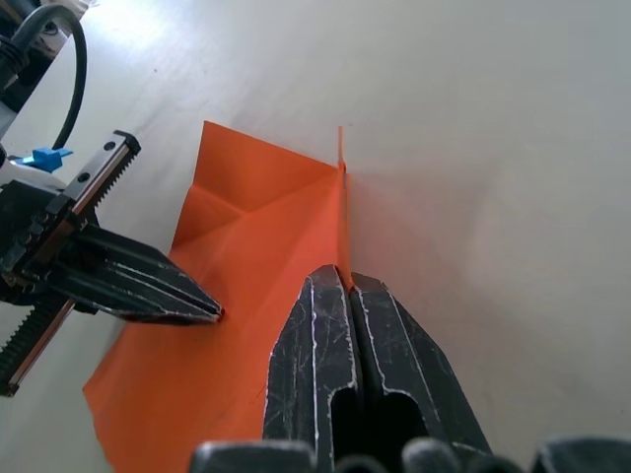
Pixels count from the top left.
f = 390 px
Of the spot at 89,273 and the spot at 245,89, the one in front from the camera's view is the spot at 89,273.
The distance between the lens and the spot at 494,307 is 95 millimetres.
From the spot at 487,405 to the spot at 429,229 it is 49 millimetres.
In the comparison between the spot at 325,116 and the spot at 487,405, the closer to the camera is the spot at 487,405.
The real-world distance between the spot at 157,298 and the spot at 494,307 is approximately 113 millimetres.
